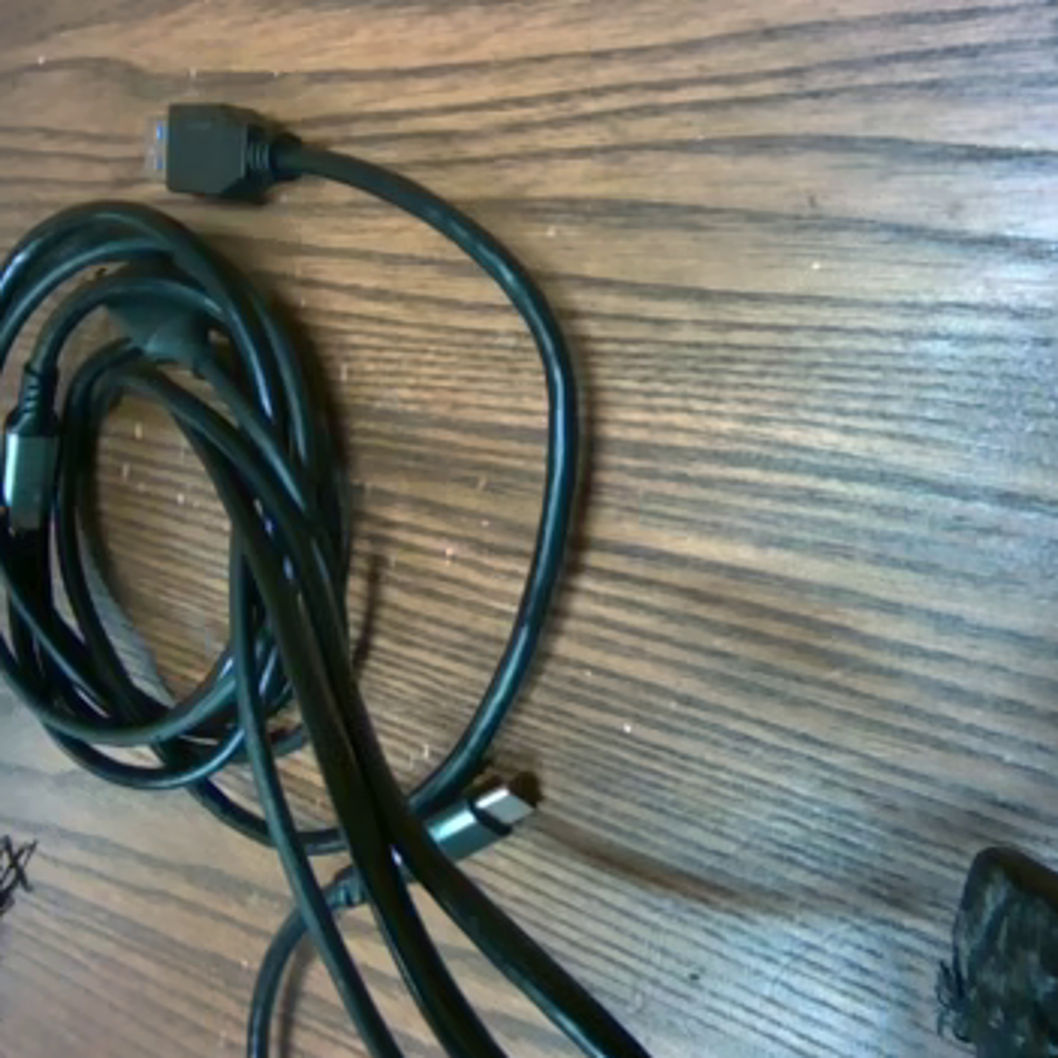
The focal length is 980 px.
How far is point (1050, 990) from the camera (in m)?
0.080
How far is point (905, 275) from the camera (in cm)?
12.0
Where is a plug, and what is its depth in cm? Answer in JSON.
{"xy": [215, 146], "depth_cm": 17.7}
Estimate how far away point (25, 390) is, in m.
0.211
